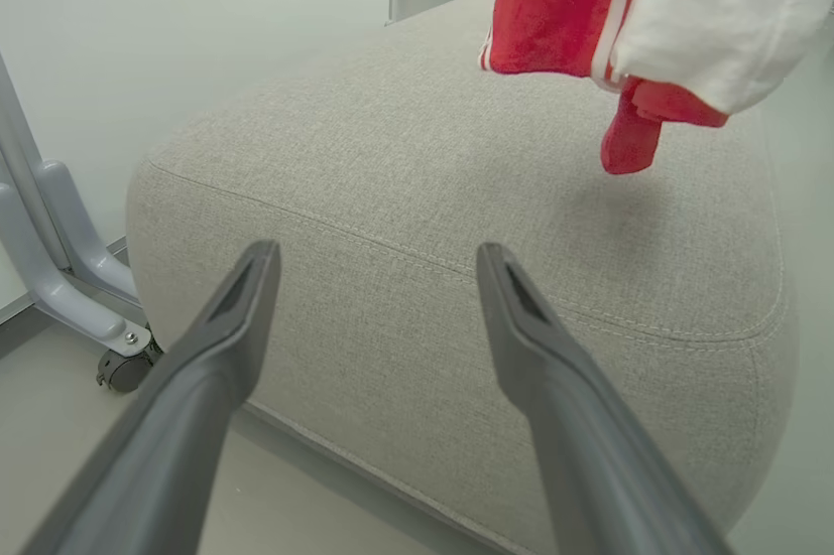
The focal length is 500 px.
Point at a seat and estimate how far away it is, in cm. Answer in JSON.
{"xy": [475, 216], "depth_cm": 32.2}
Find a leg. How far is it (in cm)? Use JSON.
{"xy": [63, 287], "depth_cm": 64.9}
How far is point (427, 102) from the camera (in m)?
0.44
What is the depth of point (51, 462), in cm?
53.3
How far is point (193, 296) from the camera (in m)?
0.42
